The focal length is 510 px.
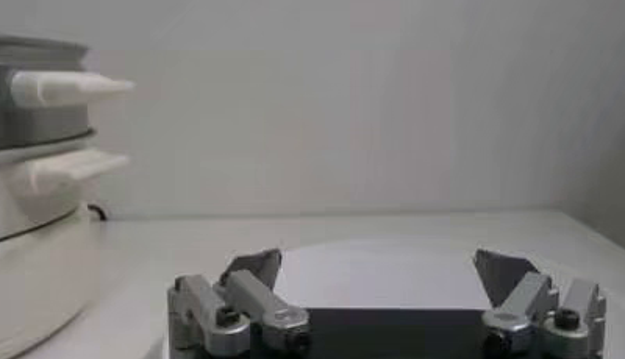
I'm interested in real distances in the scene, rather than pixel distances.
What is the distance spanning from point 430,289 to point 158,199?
43.3cm

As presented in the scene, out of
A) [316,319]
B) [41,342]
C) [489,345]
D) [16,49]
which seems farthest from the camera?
[41,342]

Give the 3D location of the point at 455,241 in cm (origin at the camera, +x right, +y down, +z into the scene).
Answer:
(16.9, 7.2, 59.8)

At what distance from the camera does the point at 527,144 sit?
702 millimetres

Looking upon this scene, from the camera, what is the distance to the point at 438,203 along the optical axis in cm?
72.1

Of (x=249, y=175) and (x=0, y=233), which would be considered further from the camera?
(x=249, y=175)

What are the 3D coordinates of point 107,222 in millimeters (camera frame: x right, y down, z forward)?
(-281, 58, 737)

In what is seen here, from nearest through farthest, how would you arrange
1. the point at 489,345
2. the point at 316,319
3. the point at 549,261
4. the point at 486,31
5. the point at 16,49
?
the point at 489,345
the point at 316,319
the point at 16,49
the point at 549,261
the point at 486,31

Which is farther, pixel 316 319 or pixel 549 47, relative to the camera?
pixel 549 47

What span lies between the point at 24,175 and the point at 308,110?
40.9cm

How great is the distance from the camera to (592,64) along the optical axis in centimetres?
67.5

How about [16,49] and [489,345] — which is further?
[16,49]

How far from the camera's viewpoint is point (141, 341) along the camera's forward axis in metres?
0.405

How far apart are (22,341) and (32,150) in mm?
131

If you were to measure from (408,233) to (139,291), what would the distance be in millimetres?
311

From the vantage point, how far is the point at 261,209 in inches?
28.90

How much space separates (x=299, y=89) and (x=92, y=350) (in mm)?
418

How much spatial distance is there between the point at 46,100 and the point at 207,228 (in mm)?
358

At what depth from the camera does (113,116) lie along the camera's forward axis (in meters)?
0.722

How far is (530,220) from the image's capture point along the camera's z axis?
665 mm

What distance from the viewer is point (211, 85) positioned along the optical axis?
2.315 feet

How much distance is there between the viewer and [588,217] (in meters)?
0.719

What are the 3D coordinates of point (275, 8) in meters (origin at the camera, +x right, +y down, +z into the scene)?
(-0.049, -0.230, 0.680)
